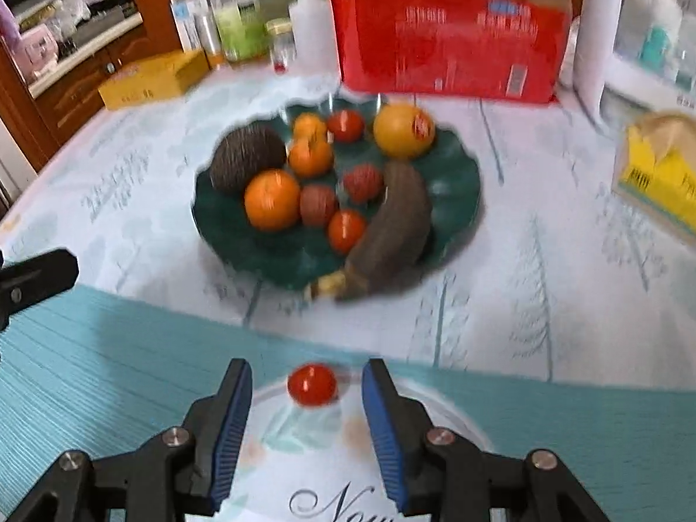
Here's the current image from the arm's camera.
Operator: How far apart, point to point, are the browned banana @ (390, 246) and the red tomato @ (312, 383)?
Robot: 89 millimeters
Operator: How wide do my fingers need to spread to hold the red tomato @ (312, 383)?
Robot: 27 millimeters
Operator: Which of the two, the avocado @ (247, 151) or the browned banana @ (390, 246), is further from the camera?
Robot: the avocado
